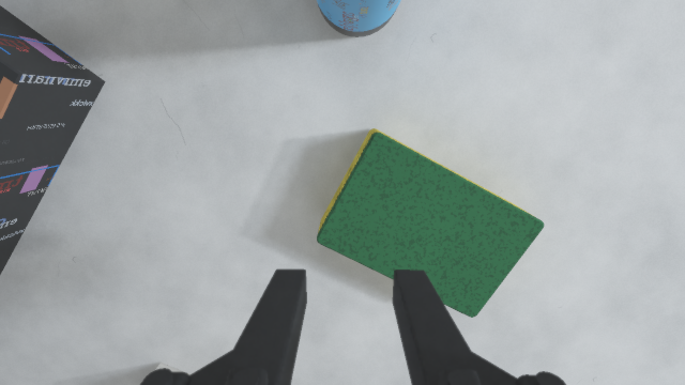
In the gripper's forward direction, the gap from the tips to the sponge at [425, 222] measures 8.0 cm.
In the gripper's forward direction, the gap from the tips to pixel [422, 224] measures 8.0 cm.
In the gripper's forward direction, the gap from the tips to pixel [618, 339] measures 11.0 cm.
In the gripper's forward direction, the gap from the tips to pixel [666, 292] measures 11.0 cm.
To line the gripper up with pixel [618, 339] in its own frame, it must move 11.2 cm down.
